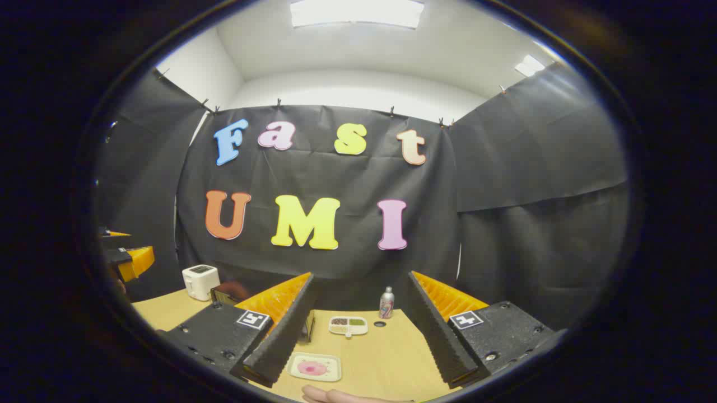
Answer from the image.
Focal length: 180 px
(1) How far is the spot at 279,267 from me, looking through this camera?
1. 415 mm
2. 804 mm
Solution: 2
(2) What's the camera depth reading for the spot at 355,231?
1. 515 mm
2. 902 mm
Solution: 2
(3) Let me know the depth of the spot at 339,306.
1. 1242 mm
2. 1870 mm
3. 825 mm
Solution: 3
(4) Hey, which is nearer the camera, the spot at 376,98 or the spot at 379,171?
1. the spot at 379,171
2. the spot at 376,98
Solution: 1
